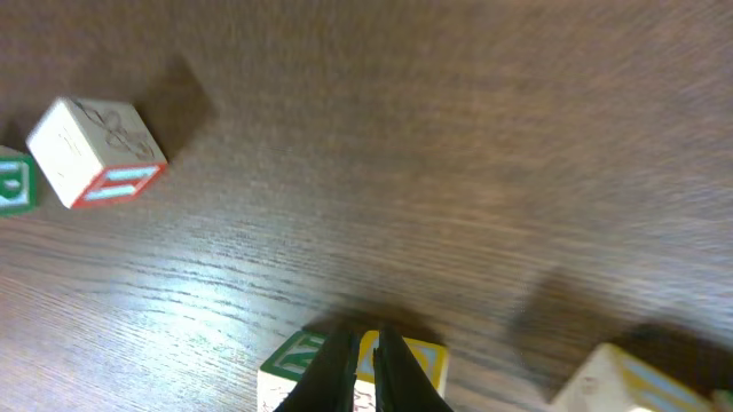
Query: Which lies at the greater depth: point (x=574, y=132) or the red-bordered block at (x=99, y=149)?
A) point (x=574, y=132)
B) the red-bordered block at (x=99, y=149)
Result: B) the red-bordered block at (x=99, y=149)
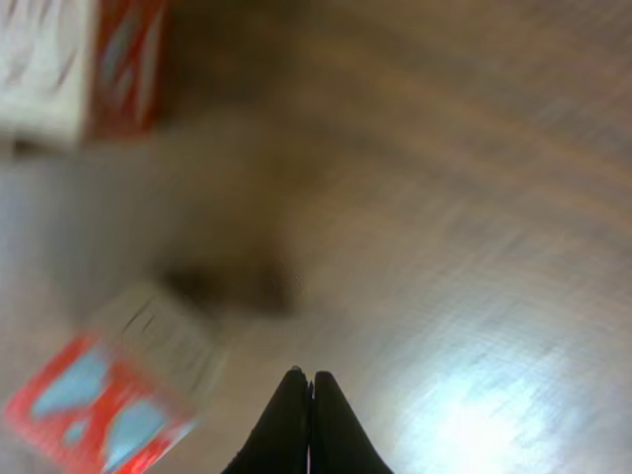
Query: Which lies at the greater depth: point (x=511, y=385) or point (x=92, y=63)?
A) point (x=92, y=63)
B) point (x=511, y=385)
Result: B) point (x=511, y=385)
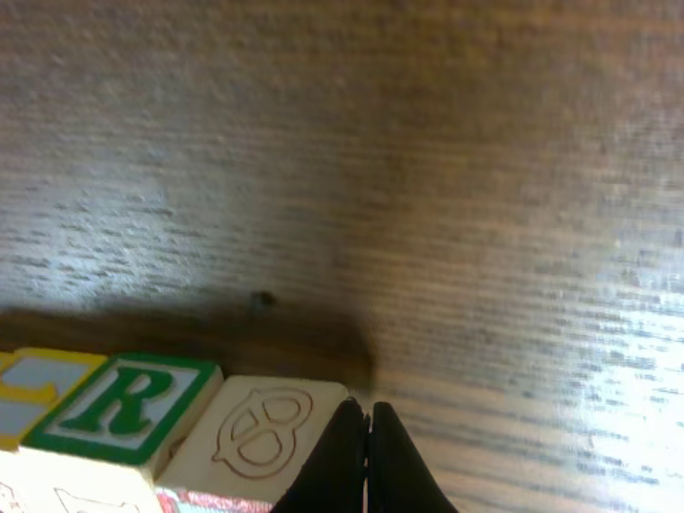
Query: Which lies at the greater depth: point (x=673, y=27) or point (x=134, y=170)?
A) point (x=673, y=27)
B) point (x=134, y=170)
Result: B) point (x=134, y=170)
